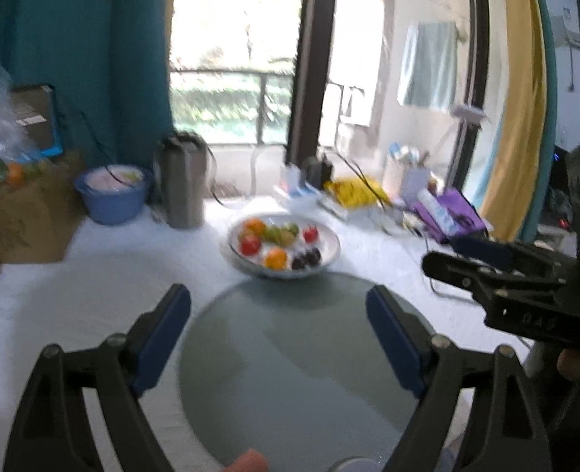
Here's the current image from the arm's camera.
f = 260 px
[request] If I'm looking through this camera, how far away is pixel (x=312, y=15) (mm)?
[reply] From where the picture was taken, pixel (x=312, y=15) is about 450 millimetres away.
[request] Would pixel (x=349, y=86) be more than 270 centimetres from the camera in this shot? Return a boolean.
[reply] False
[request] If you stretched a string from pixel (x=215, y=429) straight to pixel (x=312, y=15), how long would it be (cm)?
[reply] Taking depth into account, pixel (x=215, y=429) and pixel (x=312, y=15) are 76.4 centimetres apart.
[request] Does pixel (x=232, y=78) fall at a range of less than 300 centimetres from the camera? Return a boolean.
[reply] True
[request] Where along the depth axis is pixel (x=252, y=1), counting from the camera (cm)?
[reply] Pixel (x=252, y=1) is at a depth of 134.7 centimetres.
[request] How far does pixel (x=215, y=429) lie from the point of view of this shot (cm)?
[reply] Pixel (x=215, y=429) is at a depth of 17.3 centimetres.
